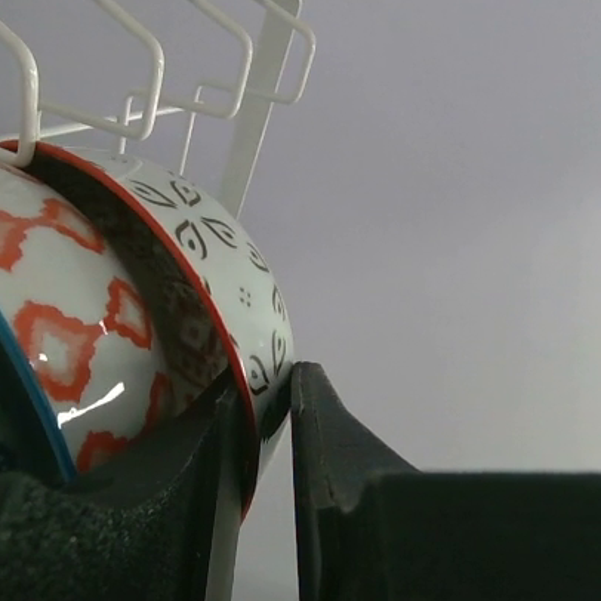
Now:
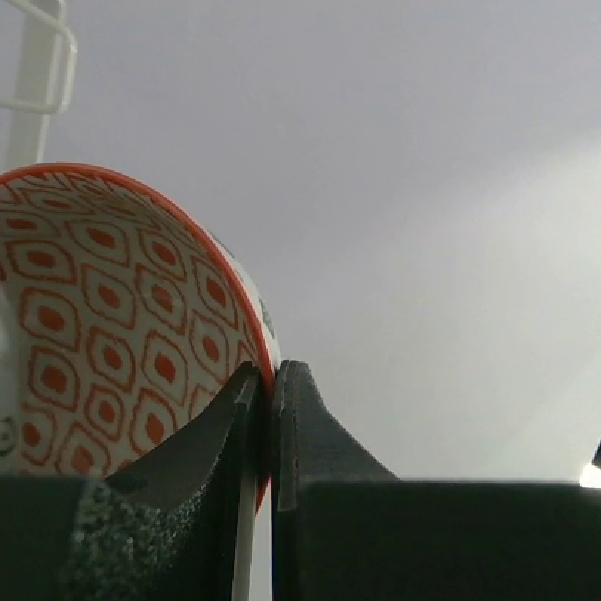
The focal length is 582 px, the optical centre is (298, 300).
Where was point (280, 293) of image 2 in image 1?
[441, 263]
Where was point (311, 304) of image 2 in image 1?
[470, 276]
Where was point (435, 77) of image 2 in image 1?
out of view
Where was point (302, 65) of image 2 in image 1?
[495, 36]
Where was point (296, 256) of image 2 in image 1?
[462, 228]
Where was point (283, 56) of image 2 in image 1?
[476, 27]
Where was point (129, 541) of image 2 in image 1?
on the gripper
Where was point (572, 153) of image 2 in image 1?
out of view
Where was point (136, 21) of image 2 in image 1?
out of view
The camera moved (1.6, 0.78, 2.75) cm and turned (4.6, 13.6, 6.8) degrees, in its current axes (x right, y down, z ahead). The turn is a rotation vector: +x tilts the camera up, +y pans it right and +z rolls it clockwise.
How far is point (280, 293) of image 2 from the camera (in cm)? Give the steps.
Same point in image 1: (441, 263)
Lens distortion: small
Corrected for the turn = (441, 263) rotated by (-4.6, -13.6, -6.8) degrees = (298, 302)
Disparity in x = 298 - 280 = 18 px
Pixels from centre = 298 - 298 = 0 px
Depth = (focal length * move right - pixels from centre * move ahead) / disparity = (582 * 1.6 - 0 * 2.75) / 18 = (931.2 - 0) / 18 = 931.2 / 18 = 51.7 cm
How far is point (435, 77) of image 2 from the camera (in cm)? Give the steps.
Same point in image 1: out of view, so can't triangulate
Estimated depth ≈ 51.6 cm
